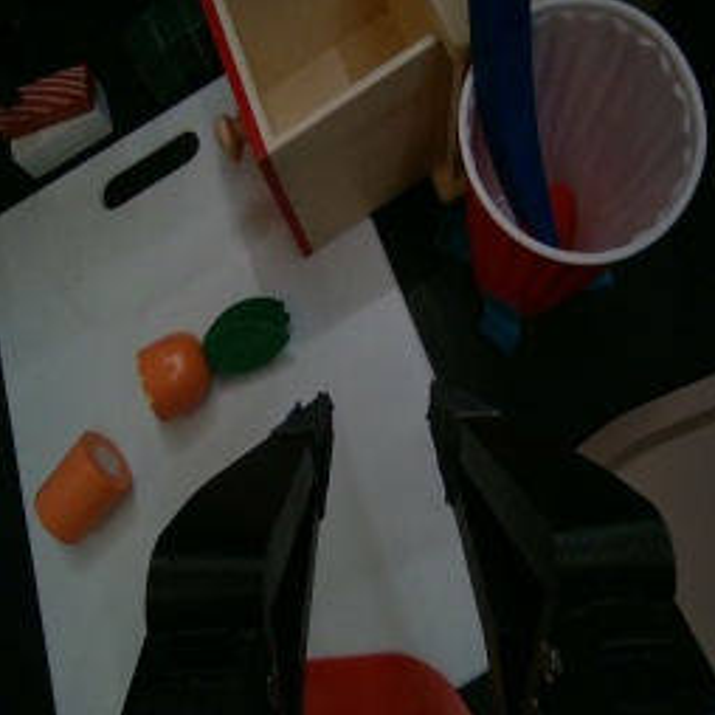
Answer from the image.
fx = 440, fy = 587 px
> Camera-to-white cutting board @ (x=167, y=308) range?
Maybe 30.4 cm.
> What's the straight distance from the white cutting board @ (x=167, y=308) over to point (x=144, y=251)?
Best guess: 4.0 cm.
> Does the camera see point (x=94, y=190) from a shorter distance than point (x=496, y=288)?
No
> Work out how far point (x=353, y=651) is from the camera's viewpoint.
Around 24.1 cm.
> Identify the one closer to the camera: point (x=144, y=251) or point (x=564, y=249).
Point (x=564, y=249) is in front.
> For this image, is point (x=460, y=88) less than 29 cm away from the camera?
Yes
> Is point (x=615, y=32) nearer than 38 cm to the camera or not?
Yes
